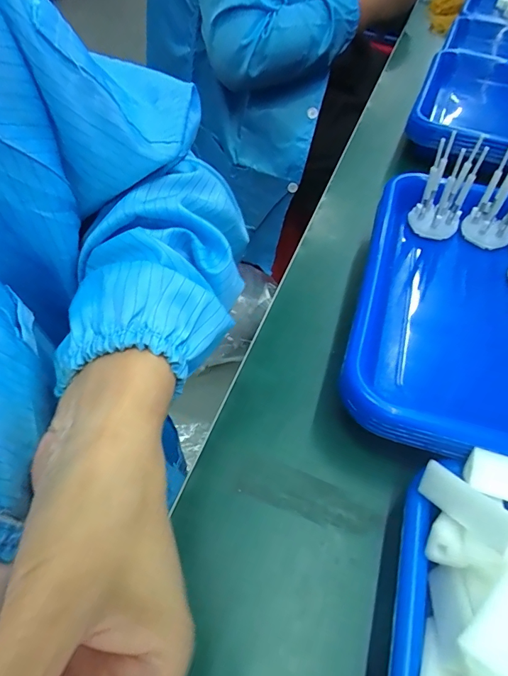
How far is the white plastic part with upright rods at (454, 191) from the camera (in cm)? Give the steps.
Edge pixels: (455, 132), (416, 234)
Real size ≈ 8.9 cm
Apparent size = √((455 − 416)² + (234 − 132)²) = 109 px
Focal length ≈ 430 px
Distance = focal length × real size ÷ apparent size = 430 × 8.9 ÷ 109 = 35.1 cm
